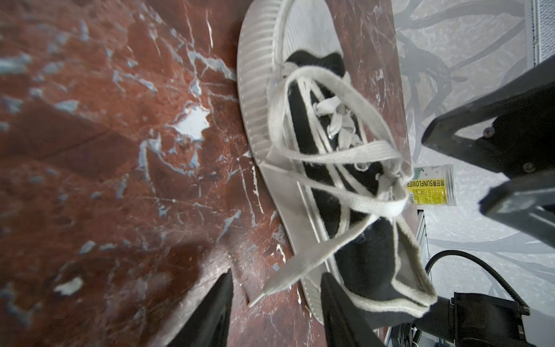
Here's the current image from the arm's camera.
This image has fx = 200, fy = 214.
How far would the fingers have to move in a straight line to touch the sole near <255, 105>?
[a] 0.35 meters
[b] 0.05 meters
[c] 0.18 meters
[d] 0.09 meters
-> d
